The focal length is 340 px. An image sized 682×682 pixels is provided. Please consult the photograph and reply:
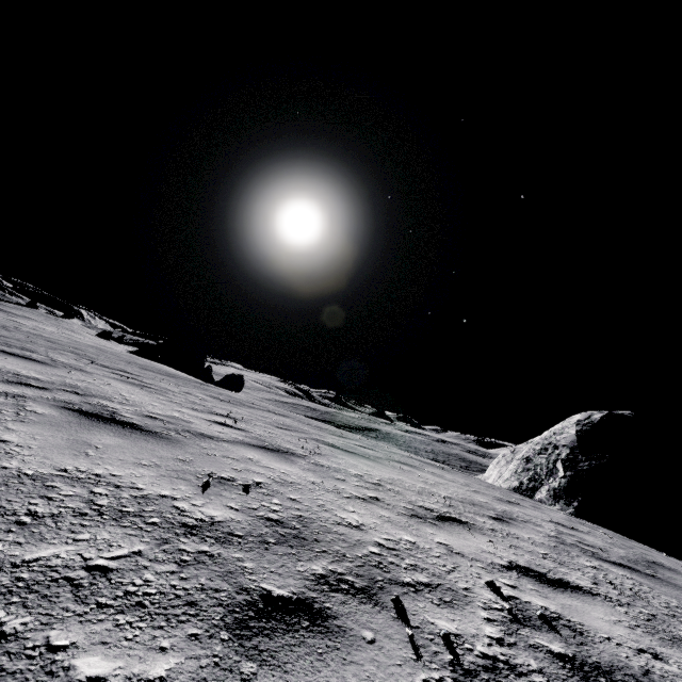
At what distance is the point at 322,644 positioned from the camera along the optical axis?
1.17m

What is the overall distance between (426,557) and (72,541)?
6.37 feet

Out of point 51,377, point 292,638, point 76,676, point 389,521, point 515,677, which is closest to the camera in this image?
point 76,676

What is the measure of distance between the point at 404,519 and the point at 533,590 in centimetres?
103

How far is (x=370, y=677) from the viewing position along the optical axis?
3.56ft

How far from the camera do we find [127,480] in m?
2.03

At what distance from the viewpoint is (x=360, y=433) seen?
224 feet

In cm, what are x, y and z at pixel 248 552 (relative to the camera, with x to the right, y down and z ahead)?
(-44, 100, 162)

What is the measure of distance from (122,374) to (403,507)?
7175 mm

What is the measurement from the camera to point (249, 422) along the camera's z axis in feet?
20.6

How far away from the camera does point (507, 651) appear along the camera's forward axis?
144 cm

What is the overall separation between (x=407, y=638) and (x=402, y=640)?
0.12 ft

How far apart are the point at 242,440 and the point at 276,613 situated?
3.19 m

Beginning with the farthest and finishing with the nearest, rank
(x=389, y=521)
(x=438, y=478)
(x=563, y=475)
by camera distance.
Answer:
(x=563, y=475) → (x=438, y=478) → (x=389, y=521)

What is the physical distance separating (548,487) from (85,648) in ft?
45.2

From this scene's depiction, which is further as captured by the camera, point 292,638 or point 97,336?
point 97,336

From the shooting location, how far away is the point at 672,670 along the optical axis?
1729mm

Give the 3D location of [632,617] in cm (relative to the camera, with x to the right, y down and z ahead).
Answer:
(199, 188, 232)

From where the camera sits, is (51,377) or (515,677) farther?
(51,377)

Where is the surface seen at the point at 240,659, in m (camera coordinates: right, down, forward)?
(-0.30, 0.94, 1.01)

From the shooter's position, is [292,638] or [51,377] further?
[51,377]

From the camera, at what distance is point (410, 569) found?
1957 mm

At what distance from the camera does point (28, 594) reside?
1.01m
